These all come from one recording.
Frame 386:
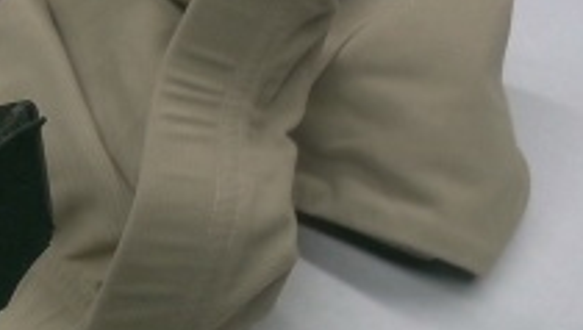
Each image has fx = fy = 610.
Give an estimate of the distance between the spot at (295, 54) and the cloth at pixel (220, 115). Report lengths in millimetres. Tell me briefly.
Estimated: 24 mm.
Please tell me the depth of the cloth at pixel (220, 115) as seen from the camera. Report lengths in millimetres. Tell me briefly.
Roughly 144 mm.
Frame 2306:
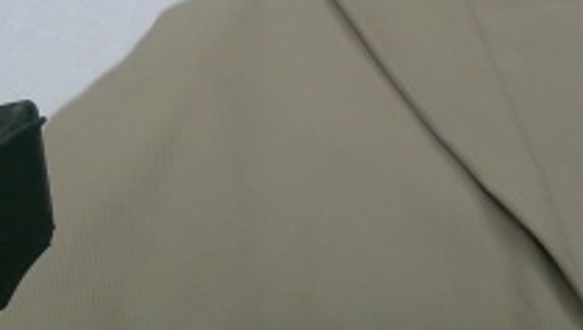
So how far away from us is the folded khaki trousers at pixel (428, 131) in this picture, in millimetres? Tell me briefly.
Its depth is about 199 mm.
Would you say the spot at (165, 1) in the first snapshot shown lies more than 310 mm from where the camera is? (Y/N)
N.
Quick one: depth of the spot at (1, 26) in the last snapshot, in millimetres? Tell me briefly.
It's about 237 mm away.
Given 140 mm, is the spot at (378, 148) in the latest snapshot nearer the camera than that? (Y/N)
N.
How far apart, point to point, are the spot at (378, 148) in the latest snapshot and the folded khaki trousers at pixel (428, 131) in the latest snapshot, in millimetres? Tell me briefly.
~19 mm
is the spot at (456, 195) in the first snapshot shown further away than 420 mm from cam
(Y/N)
N.
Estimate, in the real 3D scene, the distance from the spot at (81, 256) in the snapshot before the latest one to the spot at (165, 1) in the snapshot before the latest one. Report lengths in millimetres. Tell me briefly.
It's about 70 mm.
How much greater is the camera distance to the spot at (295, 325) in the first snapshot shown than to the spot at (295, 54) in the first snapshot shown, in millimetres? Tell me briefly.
Looks like 28 mm.
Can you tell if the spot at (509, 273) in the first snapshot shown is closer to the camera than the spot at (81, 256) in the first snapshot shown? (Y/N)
N.
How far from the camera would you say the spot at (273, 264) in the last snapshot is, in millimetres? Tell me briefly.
165 mm or so.
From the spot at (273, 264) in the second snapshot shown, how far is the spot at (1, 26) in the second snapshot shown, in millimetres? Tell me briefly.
Roughly 156 mm in a straight line.
